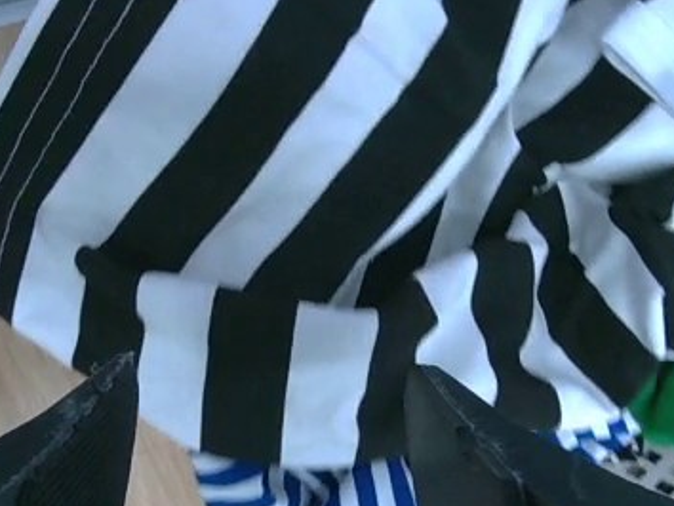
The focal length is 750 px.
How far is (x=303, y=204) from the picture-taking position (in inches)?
7.09

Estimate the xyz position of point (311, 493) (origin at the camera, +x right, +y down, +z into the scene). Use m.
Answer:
(-0.007, 0.065, 0.198)

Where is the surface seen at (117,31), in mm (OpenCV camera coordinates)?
(-50, -50, 168)

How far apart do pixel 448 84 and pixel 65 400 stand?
12.1cm

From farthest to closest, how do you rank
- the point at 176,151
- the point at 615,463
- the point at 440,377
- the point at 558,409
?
the point at 615,463 → the point at 558,409 → the point at 176,151 → the point at 440,377

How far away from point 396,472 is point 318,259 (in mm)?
61

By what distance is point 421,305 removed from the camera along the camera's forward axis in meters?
0.186

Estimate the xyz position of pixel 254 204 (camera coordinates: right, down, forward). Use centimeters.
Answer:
(-2.0, -1.1, 17.8)

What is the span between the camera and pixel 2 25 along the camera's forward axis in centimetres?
27.4

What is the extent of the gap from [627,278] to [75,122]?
0.147 m

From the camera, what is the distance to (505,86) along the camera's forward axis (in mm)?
194

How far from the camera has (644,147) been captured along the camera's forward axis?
21.0 cm

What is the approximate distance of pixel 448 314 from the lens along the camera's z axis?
189 mm

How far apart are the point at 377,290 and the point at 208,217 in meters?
0.047

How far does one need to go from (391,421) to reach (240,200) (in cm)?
6.6

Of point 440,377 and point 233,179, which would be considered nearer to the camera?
point 440,377

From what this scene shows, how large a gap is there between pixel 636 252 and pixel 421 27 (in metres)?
0.082

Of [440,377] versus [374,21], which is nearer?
[440,377]

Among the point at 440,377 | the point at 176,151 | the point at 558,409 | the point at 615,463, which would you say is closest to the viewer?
the point at 440,377

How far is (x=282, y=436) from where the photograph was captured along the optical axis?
0.592ft

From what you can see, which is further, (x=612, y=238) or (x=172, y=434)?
(x=612, y=238)

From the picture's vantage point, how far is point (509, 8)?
197 mm

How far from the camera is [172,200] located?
0.577ft
